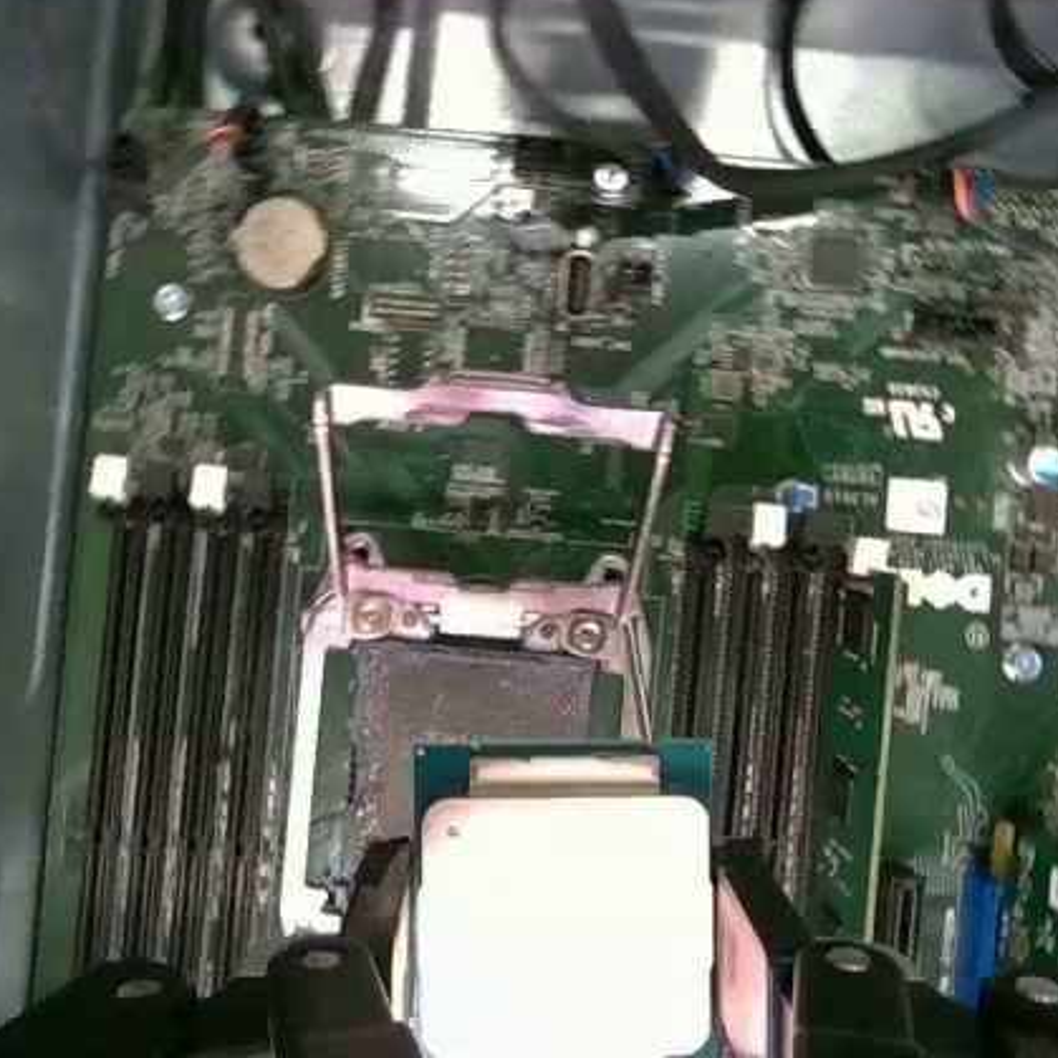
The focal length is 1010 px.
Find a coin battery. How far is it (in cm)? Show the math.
Position in the image: (279, 241)
Edge pixels: (248, 208), (317, 278)
Span in the image = sqrt((317 - 248)^2 + (278 - 208)^2) = 98 px
Actual span: about 2.2 cm
Depth = focal length * actual span / span in the image = 1010 * 2.2 / 98 = 22.7 cm
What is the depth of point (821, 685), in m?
0.216
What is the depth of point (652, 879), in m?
0.146
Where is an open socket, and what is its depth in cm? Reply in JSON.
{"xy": [463, 718], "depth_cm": 21.7}
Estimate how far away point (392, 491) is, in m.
0.222
